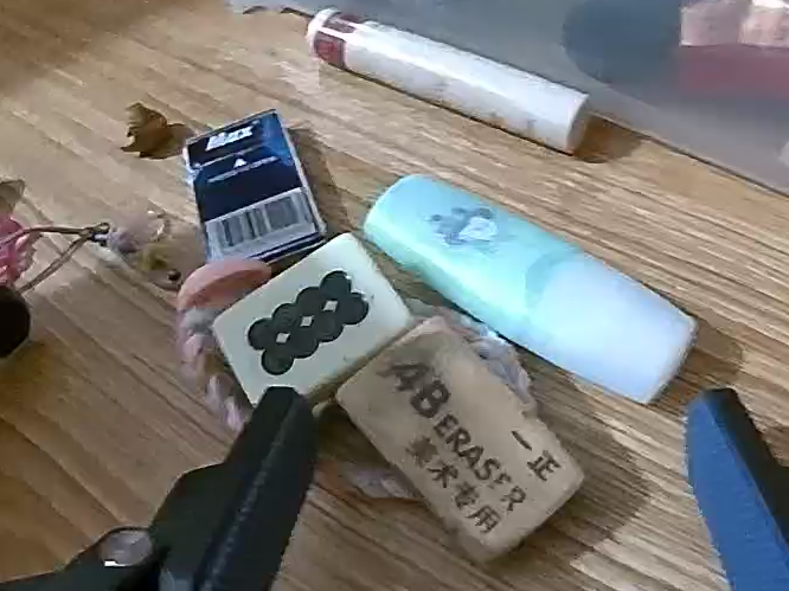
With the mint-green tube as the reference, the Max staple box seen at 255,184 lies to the left in the picture.
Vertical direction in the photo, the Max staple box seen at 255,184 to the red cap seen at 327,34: up.
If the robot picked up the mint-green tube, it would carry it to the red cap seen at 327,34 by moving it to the left in the frame.
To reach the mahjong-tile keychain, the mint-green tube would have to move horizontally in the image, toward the left.
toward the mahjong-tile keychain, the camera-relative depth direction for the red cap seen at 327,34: closer
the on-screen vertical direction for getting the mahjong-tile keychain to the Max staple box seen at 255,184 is up
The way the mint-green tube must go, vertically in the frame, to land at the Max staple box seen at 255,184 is up.
